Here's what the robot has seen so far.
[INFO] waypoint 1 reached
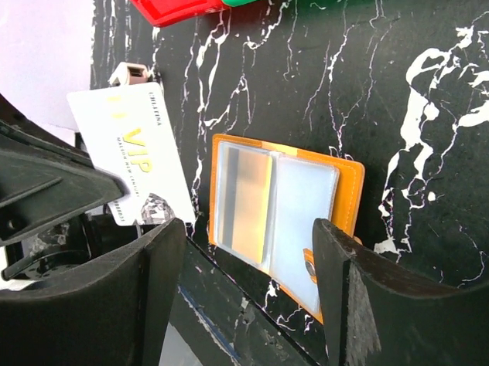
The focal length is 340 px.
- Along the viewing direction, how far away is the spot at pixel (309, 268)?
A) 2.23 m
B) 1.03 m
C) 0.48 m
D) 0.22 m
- D)
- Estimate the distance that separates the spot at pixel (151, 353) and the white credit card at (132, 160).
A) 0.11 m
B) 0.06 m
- A)
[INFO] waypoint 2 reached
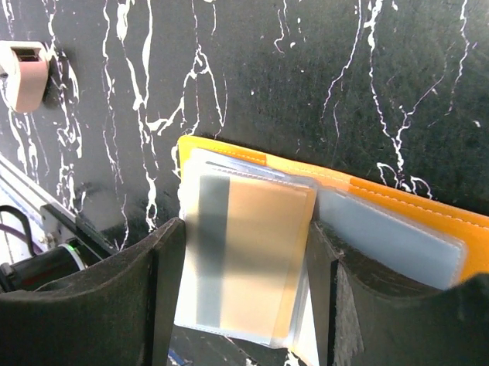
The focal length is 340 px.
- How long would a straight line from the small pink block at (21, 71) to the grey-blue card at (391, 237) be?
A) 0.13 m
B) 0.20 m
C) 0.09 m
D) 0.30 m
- D)
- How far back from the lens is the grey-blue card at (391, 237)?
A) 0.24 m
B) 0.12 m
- B)
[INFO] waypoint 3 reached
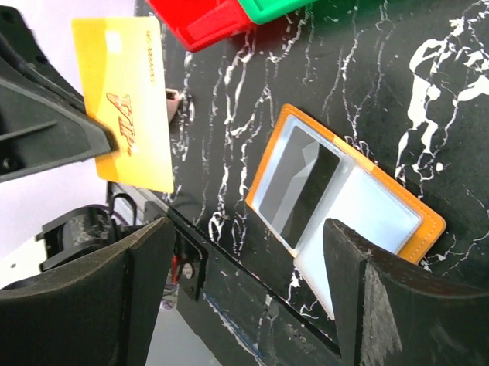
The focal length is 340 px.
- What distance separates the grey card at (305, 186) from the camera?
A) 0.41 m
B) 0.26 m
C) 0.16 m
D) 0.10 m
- B)
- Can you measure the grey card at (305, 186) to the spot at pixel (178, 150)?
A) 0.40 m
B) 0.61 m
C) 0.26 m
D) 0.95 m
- C)
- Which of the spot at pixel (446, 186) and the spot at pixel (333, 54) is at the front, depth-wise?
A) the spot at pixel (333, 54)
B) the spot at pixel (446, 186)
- B)
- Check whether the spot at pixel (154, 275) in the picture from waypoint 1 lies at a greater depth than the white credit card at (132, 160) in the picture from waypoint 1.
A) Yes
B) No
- B)
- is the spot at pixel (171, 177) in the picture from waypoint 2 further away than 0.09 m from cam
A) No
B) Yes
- B)
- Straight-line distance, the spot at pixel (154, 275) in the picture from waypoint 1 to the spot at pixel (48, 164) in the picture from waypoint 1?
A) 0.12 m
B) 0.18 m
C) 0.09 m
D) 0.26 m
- A)
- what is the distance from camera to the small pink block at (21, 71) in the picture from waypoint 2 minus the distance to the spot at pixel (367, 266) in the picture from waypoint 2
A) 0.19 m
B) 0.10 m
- A)
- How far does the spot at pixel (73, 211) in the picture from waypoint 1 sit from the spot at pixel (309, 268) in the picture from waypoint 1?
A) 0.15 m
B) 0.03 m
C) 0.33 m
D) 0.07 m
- A)
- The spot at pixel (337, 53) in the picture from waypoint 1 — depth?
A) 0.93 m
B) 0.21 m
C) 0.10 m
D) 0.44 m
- B)
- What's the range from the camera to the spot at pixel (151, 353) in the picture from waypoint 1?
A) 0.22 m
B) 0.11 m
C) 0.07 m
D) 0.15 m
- B)
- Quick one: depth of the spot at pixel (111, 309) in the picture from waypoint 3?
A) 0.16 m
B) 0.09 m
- B)
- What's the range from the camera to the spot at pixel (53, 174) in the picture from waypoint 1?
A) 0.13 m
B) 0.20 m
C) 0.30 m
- B)
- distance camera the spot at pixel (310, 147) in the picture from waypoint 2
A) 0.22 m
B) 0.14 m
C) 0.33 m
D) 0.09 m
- B)
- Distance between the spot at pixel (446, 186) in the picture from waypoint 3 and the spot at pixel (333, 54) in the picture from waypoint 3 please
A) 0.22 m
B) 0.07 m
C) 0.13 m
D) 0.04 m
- C)
